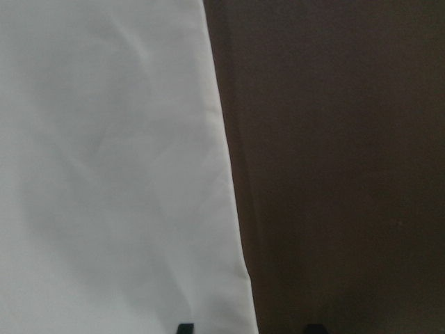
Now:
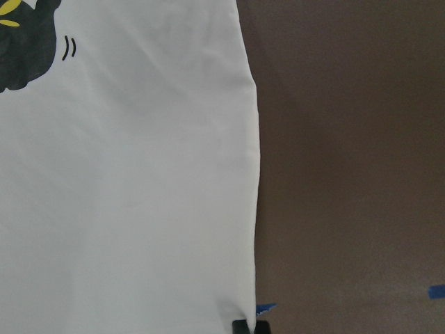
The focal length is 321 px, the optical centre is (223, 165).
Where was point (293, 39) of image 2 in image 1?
out of view
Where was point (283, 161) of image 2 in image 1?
[260, 114]
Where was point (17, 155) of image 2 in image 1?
out of view
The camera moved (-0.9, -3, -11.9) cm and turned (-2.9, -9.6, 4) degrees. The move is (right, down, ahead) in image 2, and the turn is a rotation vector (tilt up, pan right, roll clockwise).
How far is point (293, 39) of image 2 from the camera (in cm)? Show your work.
In image 1: out of view, so can't triangulate
Depth by eye ≈ 25.1 cm
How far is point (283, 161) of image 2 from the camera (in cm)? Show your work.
In image 1: (260, 114)
Lens distortion: small
With the camera's turn undone = (260, 114) rotated by (2.9, 9.6, -4) degrees = (312, 91)
Parallax in y = 91 - 161 = -70 px
Pixels from centre = 91 - 165 = -74 px
Depth = (focal length * move down - pixels from centre * move ahead) / parallax = (321 * (-3) - (-74) * (-11.9)) / (-70) = (-963 - 880.6) / (-70) = -1843.6 / (-70) = 26.3 cm
